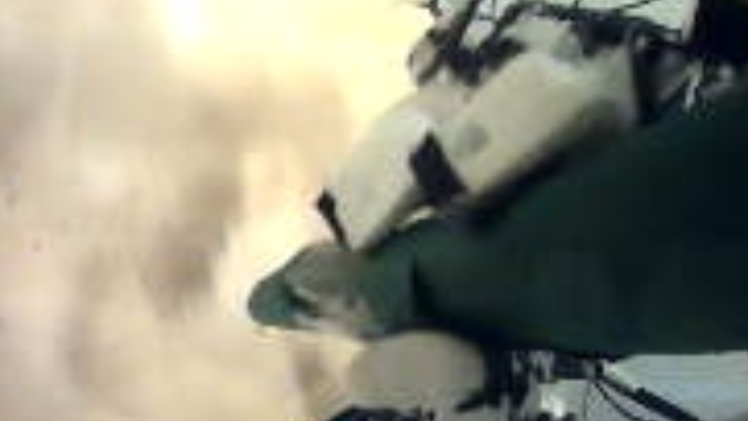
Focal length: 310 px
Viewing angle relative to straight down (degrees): 43
